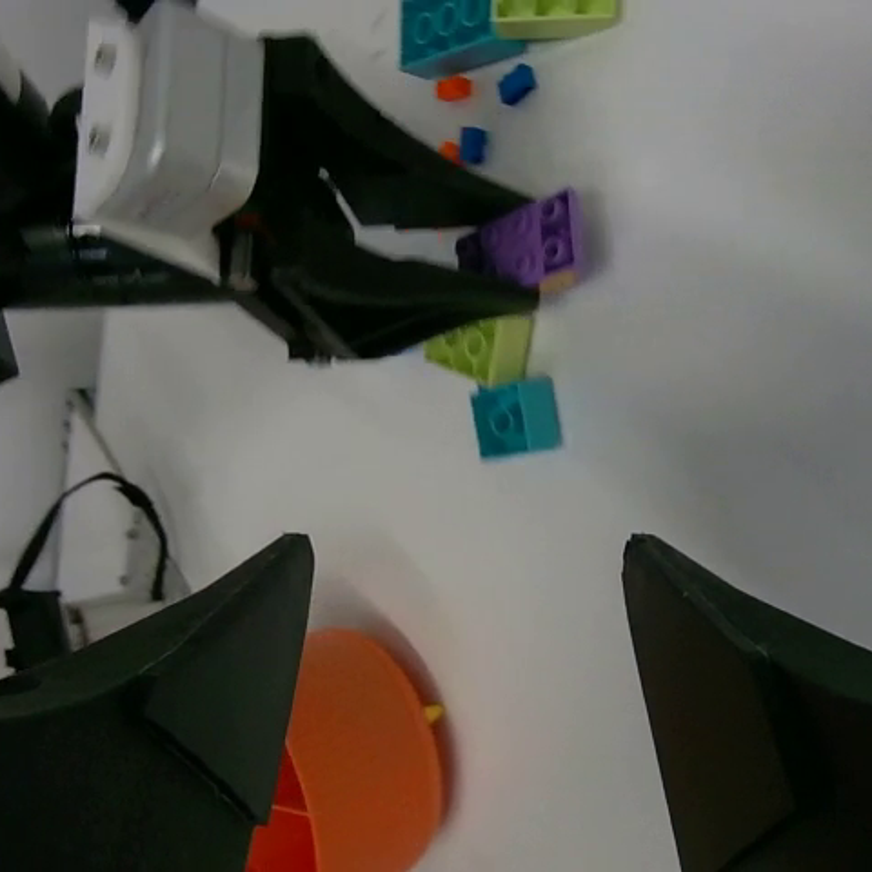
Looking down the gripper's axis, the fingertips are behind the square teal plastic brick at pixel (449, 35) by 10.2 inches.
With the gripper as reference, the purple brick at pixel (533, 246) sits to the right.
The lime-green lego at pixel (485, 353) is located 7.2 inches from the end effector's fingertips.
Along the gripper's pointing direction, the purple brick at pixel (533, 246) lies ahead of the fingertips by 6.2 inches.
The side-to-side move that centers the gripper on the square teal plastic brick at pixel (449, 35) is 0.3 inches left.
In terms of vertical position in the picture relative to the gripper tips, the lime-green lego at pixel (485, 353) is further up.
